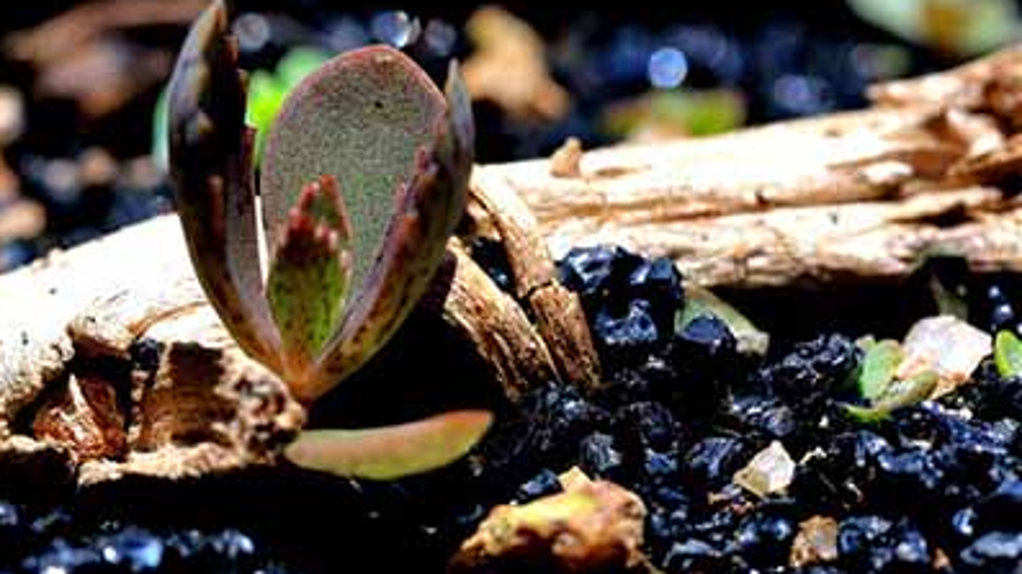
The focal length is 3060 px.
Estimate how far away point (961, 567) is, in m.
0.194
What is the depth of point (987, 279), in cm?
22.2
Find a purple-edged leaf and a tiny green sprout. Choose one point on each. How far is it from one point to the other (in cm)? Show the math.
Purple-edged leaf: pixel (220, 181), depth ≈ 18.9 cm
Tiny green sprout: pixel (320, 222), depth ≈ 19.4 cm
Offset across the image ≈ 0.7 cm
Depth offset = 19.4 - 18.9 = 0.5 cm
Total distance = √(offset across the image² + depth offset²) = √(0.7² + 0.5²) = 0.9 cm
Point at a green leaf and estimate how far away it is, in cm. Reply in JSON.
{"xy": [390, 446], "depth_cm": 18.6}
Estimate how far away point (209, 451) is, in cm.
19.5
